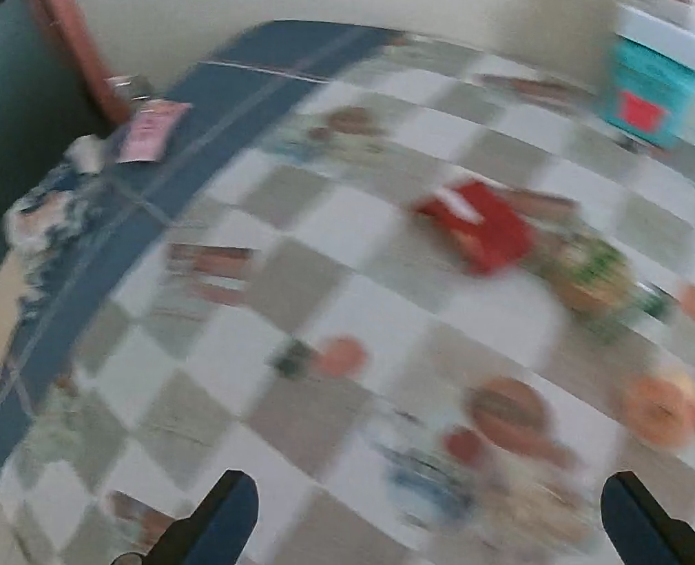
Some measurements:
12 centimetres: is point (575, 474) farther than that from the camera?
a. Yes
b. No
a.
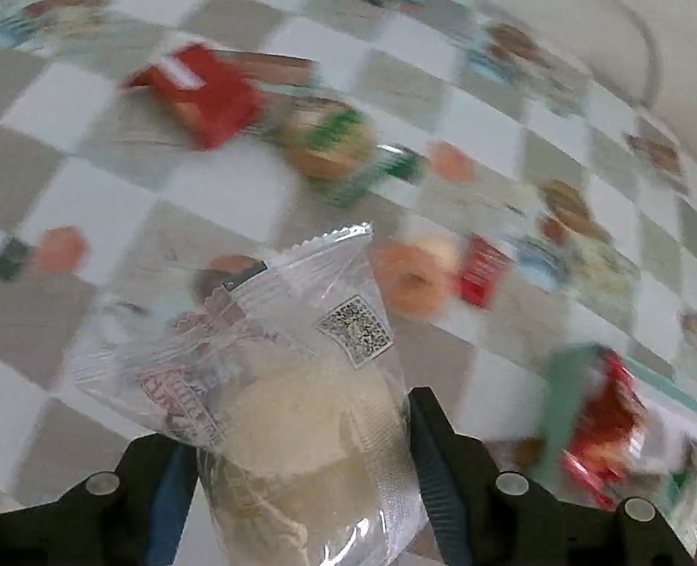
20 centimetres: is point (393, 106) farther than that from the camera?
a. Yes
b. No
a.
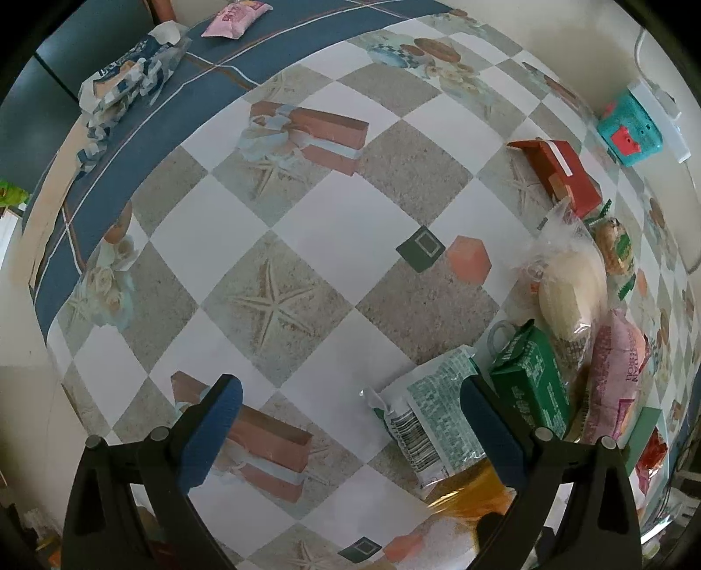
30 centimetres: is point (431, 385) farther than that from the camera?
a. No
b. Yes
a.
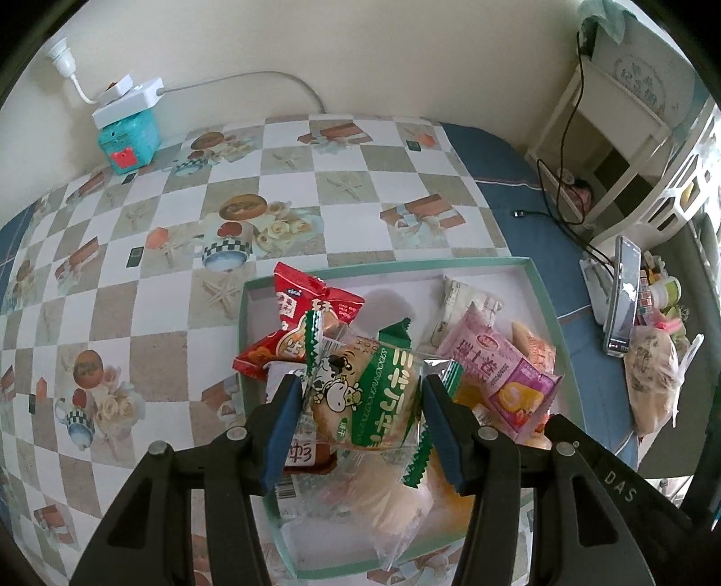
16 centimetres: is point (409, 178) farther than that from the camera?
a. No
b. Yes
b.
